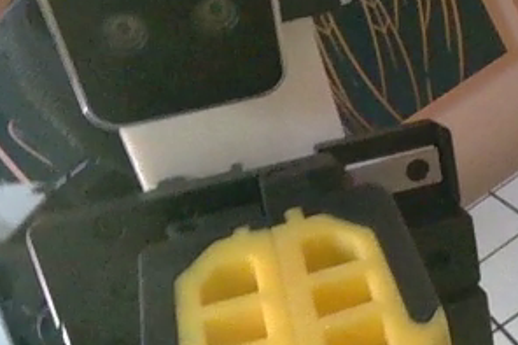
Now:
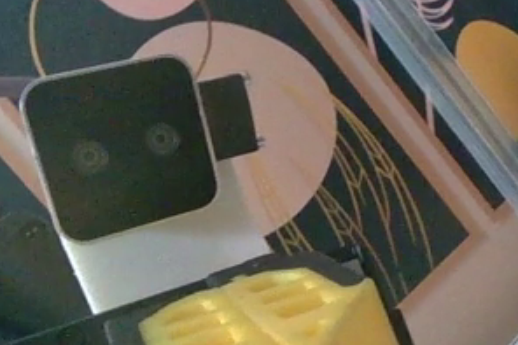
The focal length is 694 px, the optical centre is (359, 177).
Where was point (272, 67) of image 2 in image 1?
out of view
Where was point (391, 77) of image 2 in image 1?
out of view
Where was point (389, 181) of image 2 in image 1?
out of view
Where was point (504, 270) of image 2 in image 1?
out of view
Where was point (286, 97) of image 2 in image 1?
out of view
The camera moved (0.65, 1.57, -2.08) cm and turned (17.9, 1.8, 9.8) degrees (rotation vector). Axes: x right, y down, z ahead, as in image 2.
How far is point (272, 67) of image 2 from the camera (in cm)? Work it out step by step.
In image 1: out of view, so can't triangulate
Depth by eye ≈ 79.8 cm
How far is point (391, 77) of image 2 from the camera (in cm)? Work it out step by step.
In image 1: out of view, so can't triangulate
Depth by eye ≈ 84.2 cm
